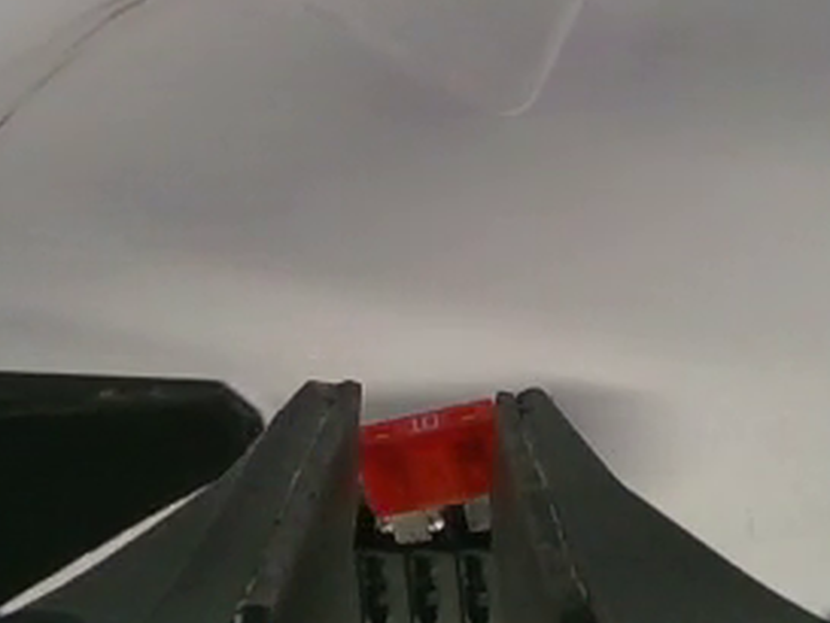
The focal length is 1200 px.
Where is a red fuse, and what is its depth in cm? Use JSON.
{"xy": [427, 460], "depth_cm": 14.2}
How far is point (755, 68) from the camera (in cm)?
25.0
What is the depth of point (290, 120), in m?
0.304
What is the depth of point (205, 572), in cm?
8.6
